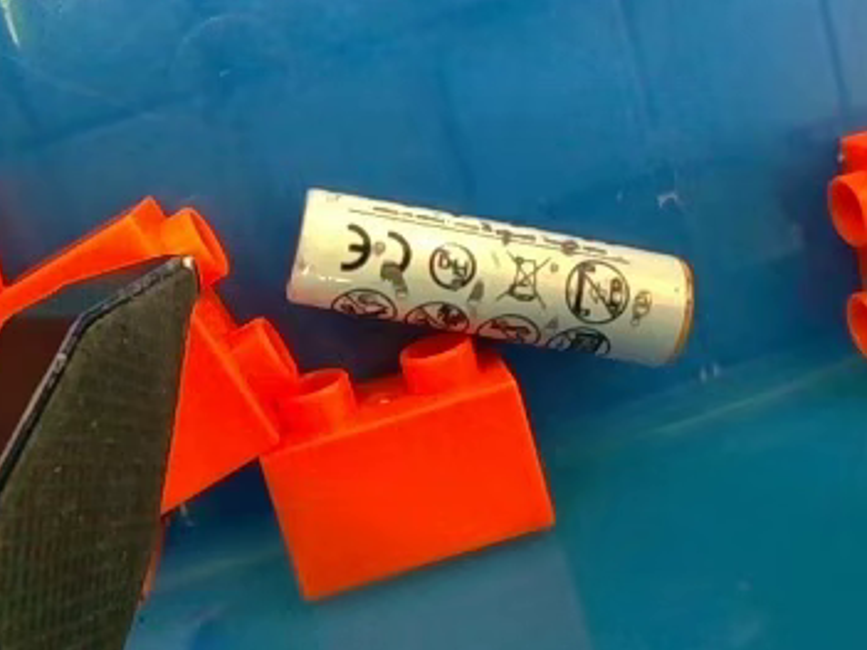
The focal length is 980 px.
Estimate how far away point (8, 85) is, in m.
0.132
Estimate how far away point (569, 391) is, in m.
0.146
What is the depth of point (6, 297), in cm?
12.1
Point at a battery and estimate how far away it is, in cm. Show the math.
Position in the image: (374, 258)
Endpoints: (298, 246), (689, 316)
Size in the image = √((689 − 298)² + (316 − 246)²) = 397 px
Physical size ≈ 5.6 cm
Depth = focal length × physical size ÷ size in the image = 980 × 5.6 ÷ 397 = 13.8 cm
